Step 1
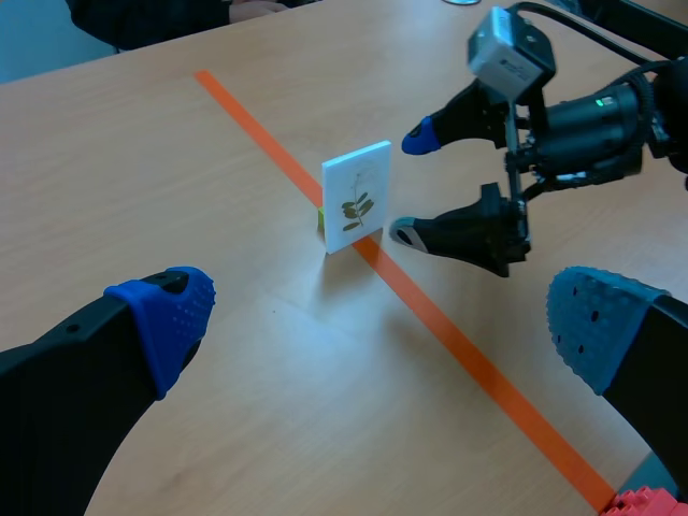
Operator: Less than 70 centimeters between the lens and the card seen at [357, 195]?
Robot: yes
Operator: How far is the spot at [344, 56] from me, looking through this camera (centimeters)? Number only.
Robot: 54.2
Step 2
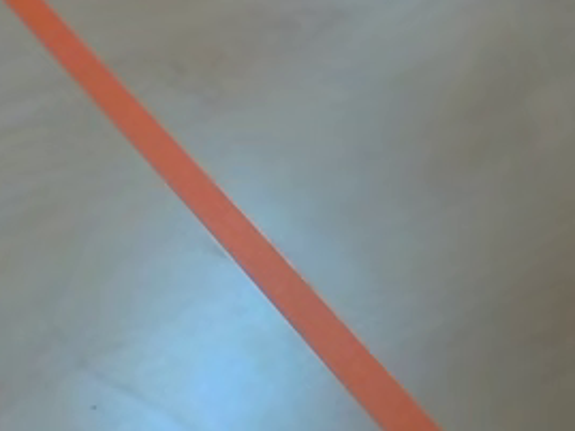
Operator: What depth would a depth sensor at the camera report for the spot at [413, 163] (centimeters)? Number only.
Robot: 43.2
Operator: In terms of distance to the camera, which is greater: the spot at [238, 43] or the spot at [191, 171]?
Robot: spot at [238, 43]
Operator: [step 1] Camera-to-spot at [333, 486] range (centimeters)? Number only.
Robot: 26.7
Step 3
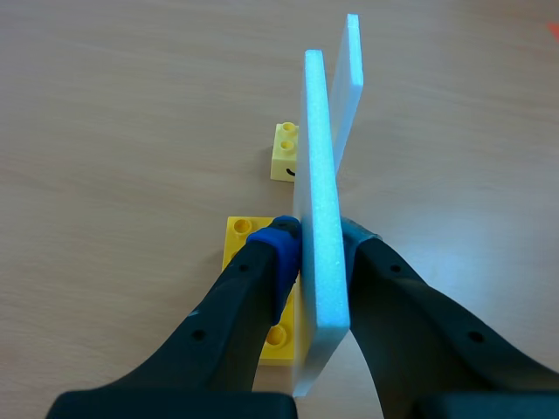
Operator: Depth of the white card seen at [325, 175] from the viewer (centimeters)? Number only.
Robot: 9.7
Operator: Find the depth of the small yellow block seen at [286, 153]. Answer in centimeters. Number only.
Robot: 20.2
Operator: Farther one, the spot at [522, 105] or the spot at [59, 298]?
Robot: spot at [522, 105]
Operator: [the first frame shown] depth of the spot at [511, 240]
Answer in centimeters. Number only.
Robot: 25.3
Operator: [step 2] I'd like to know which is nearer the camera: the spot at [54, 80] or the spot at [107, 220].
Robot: spot at [107, 220]
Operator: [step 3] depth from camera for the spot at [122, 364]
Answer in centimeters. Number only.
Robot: 15.2
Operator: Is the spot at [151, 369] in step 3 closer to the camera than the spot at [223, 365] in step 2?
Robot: yes
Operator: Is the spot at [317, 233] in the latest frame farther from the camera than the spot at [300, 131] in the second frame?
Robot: no
